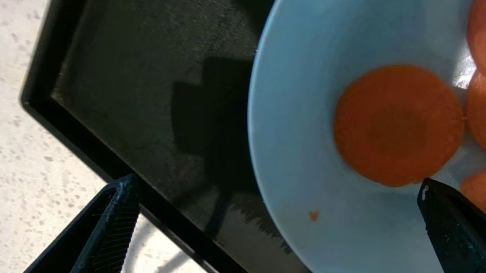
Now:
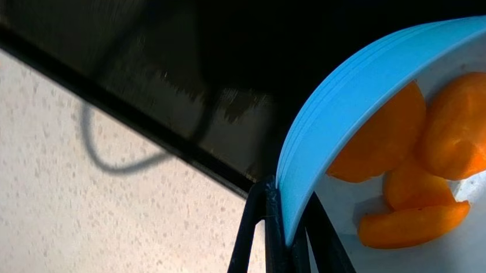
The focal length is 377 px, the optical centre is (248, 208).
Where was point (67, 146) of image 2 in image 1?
out of view
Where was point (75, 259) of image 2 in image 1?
out of view
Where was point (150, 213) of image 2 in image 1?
out of view
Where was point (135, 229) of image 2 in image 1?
out of view
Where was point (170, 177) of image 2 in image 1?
out of view
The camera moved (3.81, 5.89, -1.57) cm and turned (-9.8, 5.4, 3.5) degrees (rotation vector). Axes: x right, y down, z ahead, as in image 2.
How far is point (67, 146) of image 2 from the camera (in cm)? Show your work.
Match in image 1: out of view, so can't triangulate
Depth: about 26.0 cm
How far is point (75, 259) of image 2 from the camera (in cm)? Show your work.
Match in image 1: out of view, so can't triangulate
Depth: about 34.6 cm
